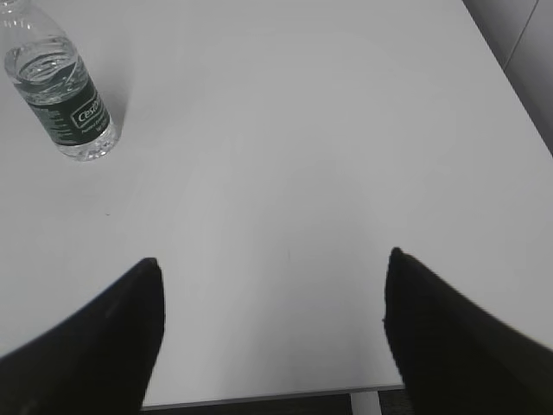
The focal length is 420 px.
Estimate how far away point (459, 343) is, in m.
0.08
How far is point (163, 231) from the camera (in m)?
0.38
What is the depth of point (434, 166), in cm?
41.6
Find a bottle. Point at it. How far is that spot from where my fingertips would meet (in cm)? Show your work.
Where the fingertips would meet: pixel (274, 280), depth ≈ 12.1 cm
Bottle: pixel (60, 94), depth ≈ 36.4 cm
Forward = object depth - fingertip depth = 36.4 - 12.1 = 24.3 cm
Right of the fingertips ≈ -18.5 cm
Down from the fingertips ≈ -10.8 cm
Distance = √(forward² + right² + down²) = √(24.3² + (-18.5)² + (-10.8)²) = 32.4 cm
